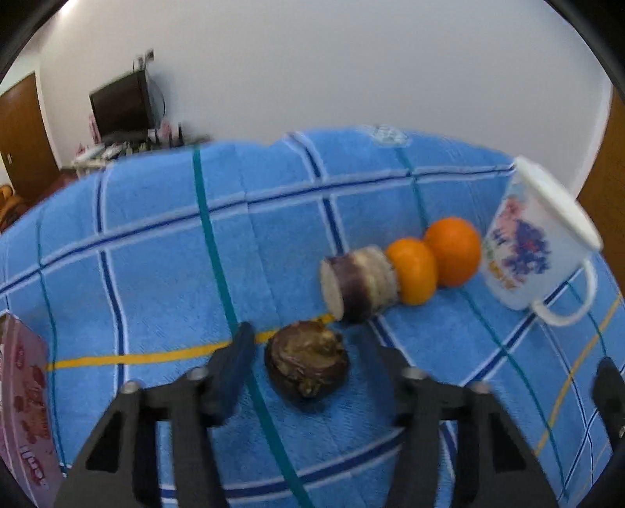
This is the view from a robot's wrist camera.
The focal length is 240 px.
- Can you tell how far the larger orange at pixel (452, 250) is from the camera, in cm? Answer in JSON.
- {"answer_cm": 12.9}
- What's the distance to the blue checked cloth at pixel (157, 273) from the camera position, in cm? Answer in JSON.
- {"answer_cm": 12.5}
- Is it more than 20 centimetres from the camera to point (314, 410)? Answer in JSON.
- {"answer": false}
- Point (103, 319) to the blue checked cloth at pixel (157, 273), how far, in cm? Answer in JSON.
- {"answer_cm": 5.6}
